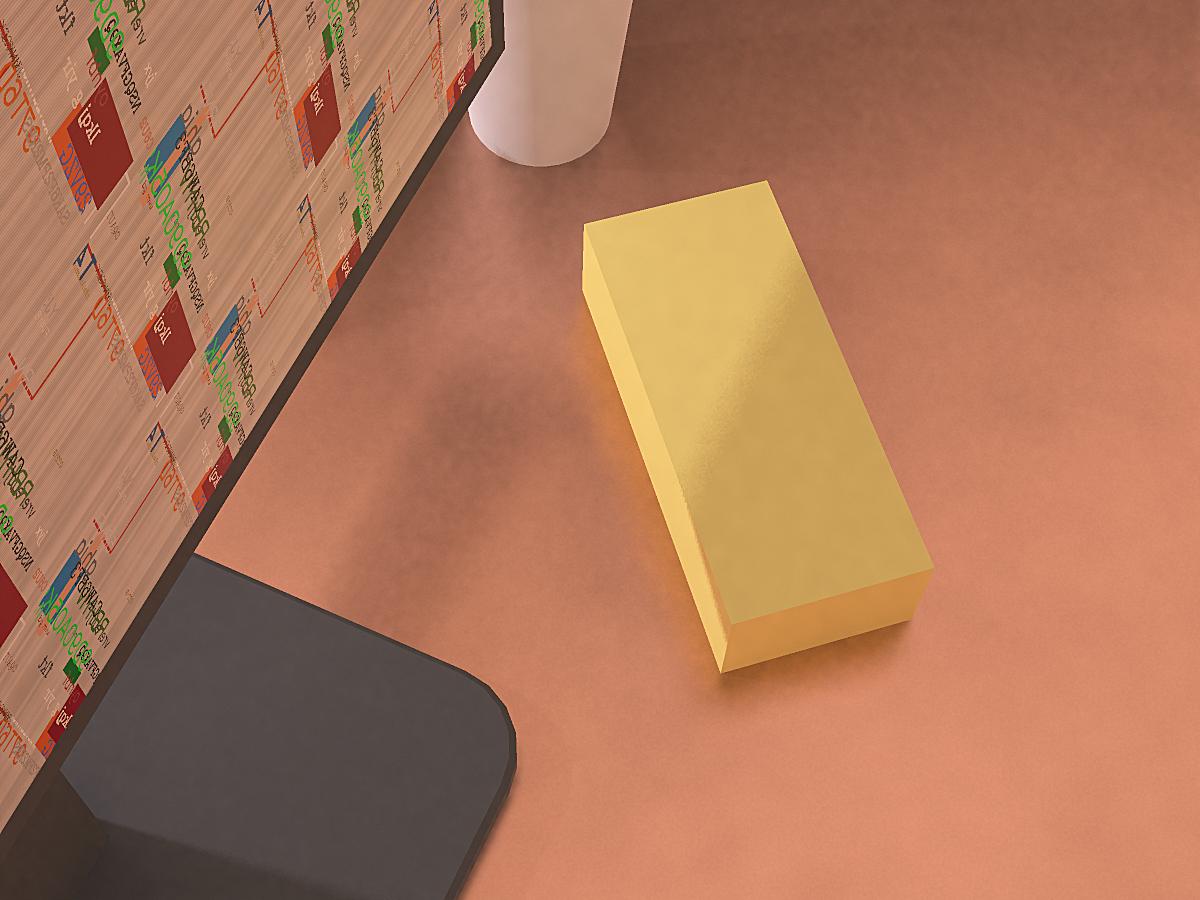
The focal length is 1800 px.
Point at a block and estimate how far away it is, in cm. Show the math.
Pixel: (751, 427)
Opposite edges: (676, 202), (834, 640)
Size in pixels = sqrt((834 - 676)^2 + (640 - 202)^2) = 466 px
Actual size ≈ 14.2 cm
Distance = focal length * actual size / size in pixels = 1800 * 14.2 / 466 = 54.8 cm
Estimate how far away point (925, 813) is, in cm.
49.8
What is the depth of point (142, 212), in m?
0.341
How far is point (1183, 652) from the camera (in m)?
0.523
